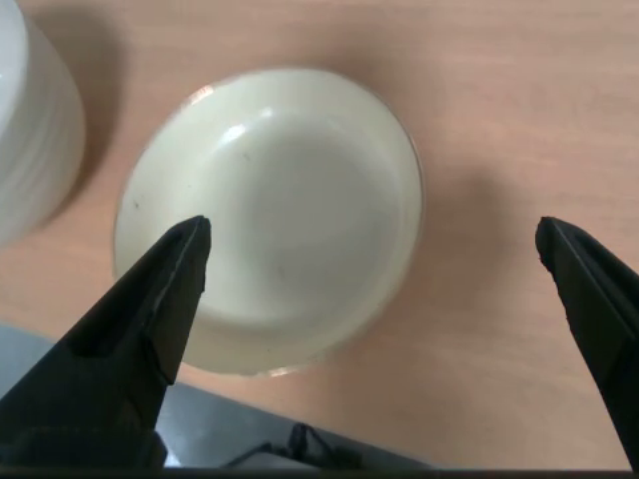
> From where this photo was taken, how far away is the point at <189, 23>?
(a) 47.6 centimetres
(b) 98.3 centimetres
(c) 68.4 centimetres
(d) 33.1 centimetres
(d) 33.1 centimetres
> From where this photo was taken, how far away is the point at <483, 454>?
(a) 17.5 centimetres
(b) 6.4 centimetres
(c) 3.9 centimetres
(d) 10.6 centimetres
(a) 17.5 centimetres
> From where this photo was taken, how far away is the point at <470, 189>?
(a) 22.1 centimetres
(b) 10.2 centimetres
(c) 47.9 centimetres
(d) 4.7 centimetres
(a) 22.1 centimetres
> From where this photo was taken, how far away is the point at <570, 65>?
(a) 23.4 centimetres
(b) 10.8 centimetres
(a) 23.4 centimetres
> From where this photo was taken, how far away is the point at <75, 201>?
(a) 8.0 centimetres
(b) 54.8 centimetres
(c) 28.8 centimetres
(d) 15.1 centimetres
(c) 28.8 centimetres
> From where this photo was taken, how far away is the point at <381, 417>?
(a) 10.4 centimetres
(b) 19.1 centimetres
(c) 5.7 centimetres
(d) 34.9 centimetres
(b) 19.1 centimetres
